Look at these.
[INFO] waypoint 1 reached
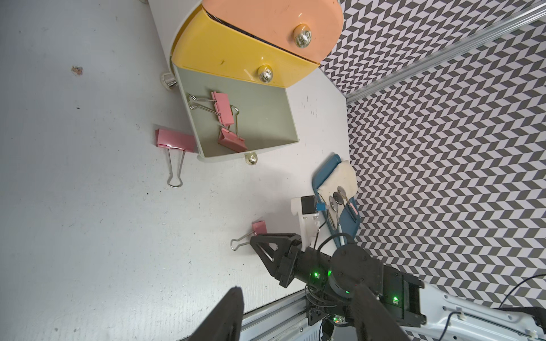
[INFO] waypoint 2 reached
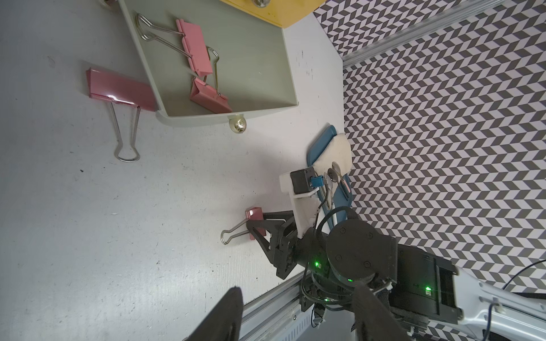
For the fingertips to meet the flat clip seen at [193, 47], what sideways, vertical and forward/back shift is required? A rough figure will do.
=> left by 12 cm, then up by 12 cm, then forward by 22 cm
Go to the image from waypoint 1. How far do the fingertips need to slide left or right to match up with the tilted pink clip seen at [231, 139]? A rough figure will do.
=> left by 10 cm
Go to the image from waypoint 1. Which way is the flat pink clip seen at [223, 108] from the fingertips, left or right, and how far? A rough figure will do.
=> left by 12 cm
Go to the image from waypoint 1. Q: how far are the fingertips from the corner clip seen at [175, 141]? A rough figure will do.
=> about 29 cm
